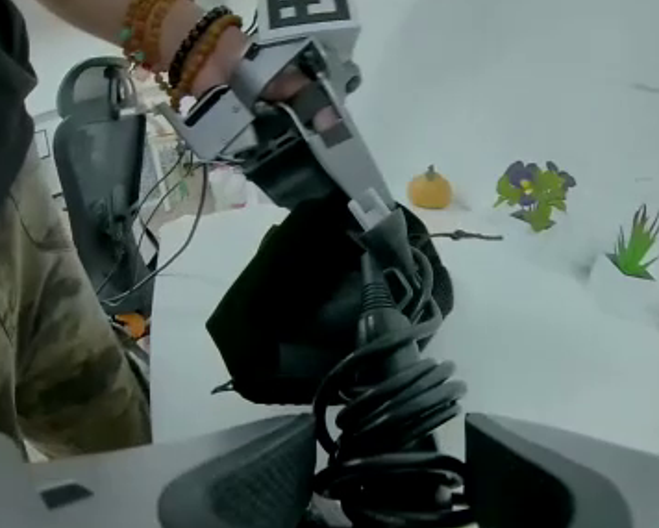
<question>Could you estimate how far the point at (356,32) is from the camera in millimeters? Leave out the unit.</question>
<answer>154</answer>
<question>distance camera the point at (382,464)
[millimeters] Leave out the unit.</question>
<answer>91</answer>
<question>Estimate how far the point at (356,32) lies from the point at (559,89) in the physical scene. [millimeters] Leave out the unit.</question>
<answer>414</answer>
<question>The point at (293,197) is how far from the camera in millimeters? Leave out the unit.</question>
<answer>236</answer>
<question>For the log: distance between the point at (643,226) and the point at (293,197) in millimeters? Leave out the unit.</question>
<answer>413</answer>
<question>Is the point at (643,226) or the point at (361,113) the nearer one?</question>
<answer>point at (643,226)</answer>
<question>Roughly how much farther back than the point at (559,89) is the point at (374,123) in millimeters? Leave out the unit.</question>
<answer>506</answer>
